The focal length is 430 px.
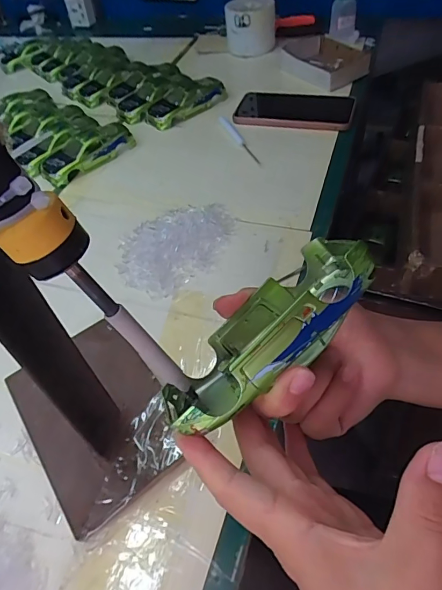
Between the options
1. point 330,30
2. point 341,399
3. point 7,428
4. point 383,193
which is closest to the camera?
point 341,399

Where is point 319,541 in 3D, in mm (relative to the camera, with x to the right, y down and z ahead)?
(38, 94, 167)

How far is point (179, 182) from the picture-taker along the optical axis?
1.674ft

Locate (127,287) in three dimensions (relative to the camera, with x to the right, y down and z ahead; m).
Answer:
(-0.092, -0.008, 0.418)

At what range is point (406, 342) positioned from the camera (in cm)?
25.8

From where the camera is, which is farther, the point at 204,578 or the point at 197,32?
the point at 197,32

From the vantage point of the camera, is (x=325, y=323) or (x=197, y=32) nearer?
(x=325, y=323)

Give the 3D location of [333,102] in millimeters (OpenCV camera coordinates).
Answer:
(155, -264, 585)

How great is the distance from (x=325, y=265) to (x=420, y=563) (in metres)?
0.151

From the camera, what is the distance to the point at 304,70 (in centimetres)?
65.0

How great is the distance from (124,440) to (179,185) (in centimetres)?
30.8

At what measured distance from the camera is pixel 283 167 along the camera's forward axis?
51.1 centimetres

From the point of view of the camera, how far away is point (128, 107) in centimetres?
61.8

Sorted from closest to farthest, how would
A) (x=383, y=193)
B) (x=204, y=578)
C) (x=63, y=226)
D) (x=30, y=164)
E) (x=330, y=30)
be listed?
(x=63, y=226) → (x=204, y=578) → (x=30, y=164) → (x=383, y=193) → (x=330, y=30)

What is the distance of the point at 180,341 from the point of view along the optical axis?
1.219 ft

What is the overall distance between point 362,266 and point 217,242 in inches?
9.70

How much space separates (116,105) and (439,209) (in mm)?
481

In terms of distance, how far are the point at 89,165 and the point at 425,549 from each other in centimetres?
52.5

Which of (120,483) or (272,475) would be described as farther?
(120,483)

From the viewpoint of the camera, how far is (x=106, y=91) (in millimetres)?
651

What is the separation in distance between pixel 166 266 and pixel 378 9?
0.651m

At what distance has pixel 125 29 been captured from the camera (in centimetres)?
88.8

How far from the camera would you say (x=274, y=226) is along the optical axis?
1.476ft
